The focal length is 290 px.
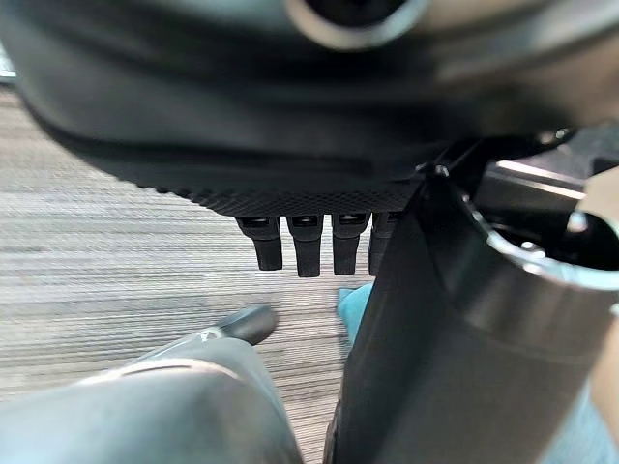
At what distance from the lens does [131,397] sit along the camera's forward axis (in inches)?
5.05

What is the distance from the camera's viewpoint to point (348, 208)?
89 millimetres

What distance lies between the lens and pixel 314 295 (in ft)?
2.013

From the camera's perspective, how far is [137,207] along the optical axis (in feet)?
1.770

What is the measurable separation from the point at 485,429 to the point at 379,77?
0.230 ft

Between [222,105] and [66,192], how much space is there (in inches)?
25.13

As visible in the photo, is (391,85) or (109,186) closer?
(391,85)

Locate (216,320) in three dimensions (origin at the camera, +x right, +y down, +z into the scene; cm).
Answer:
(-20.5, 14.8, 55.8)

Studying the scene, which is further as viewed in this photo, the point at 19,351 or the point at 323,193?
the point at 19,351

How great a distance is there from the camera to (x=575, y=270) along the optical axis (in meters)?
0.049

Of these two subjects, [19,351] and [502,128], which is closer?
[502,128]

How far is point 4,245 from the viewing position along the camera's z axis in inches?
19.01

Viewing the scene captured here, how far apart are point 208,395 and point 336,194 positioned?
0.399 feet

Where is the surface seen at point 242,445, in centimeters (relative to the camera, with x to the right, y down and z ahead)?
(-3.5, 8.7, 12.6)

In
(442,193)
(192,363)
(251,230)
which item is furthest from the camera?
(192,363)

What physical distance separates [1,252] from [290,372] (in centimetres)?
54.1

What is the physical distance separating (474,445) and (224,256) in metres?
0.558

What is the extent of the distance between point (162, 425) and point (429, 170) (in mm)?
135

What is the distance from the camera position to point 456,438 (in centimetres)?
6.3

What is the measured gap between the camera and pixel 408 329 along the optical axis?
0.211 ft

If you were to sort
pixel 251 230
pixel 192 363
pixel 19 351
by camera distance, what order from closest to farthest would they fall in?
1. pixel 251 230
2. pixel 192 363
3. pixel 19 351

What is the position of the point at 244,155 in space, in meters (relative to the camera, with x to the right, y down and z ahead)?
(-0.015, -0.017, 0.057)

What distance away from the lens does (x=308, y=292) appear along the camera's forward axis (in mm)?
610
